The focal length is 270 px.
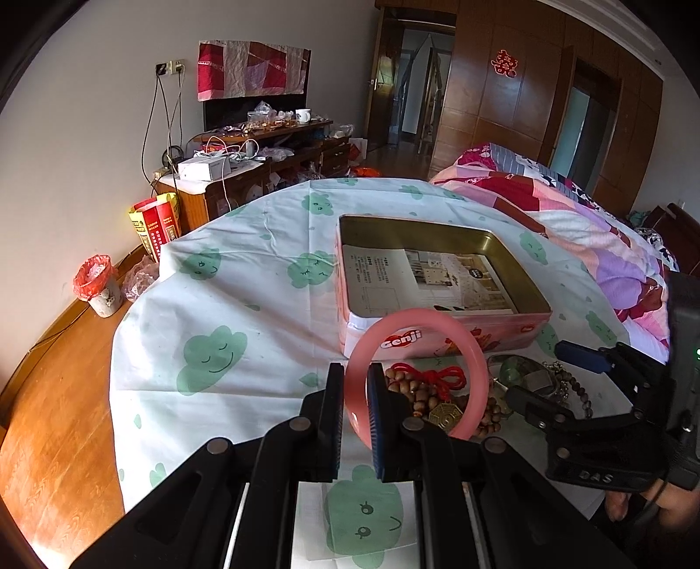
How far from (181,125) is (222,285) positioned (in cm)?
140.8

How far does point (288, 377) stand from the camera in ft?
0.585

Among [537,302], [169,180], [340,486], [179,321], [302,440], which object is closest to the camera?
[302,440]

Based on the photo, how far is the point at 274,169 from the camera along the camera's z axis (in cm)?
130.7

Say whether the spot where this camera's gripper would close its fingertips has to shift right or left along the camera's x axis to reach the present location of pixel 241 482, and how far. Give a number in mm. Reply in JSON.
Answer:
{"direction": "left", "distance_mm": 33}

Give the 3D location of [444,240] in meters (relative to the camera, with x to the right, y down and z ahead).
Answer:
(0.113, -0.075, 0.313)

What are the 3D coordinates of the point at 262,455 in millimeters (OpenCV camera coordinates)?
(-24, 42, 61)

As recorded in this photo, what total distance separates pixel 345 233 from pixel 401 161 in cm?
328.7

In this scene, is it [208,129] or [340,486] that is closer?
[340,486]

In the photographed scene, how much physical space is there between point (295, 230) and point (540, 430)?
13.25 inches

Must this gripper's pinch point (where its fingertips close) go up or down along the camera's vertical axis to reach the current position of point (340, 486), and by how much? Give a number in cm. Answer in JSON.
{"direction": "down", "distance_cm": 7.0}

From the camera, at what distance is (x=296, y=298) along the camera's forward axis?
0.243 metres

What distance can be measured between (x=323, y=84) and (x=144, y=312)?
2.428 metres

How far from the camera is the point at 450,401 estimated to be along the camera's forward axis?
15.1cm

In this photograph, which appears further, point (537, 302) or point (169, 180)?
point (169, 180)

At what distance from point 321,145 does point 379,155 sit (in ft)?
5.975

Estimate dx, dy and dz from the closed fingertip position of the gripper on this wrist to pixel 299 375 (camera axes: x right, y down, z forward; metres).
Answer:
(-0.037, 0.017, 0.050)

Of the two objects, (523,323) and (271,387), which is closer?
(271,387)

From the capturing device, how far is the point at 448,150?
2.606 metres

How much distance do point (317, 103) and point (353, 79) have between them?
0.720 m

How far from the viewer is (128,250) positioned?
103.8 centimetres

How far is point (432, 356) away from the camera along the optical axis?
0.210 meters

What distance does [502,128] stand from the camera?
2130 millimetres

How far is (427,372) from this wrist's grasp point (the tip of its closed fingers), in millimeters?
69

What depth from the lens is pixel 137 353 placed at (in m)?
0.167

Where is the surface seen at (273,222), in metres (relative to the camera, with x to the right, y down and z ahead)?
(-0.103, -0.103, 0.329)

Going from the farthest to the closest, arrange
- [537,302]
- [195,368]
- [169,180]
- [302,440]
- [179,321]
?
[169,180] → [537,302] → [179,321] → [195,368] → [302,440]
